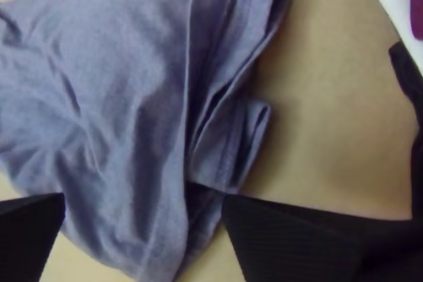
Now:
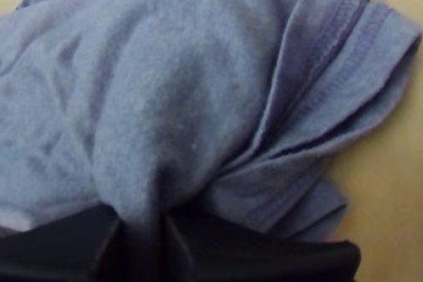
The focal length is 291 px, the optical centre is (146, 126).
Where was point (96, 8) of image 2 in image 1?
out of view
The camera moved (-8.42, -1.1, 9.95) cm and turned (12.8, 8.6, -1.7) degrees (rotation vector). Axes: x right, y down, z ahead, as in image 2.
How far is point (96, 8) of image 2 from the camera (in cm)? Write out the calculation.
In image 1: out of view, so can't triangulate
Depth ≈ 14.3 cm
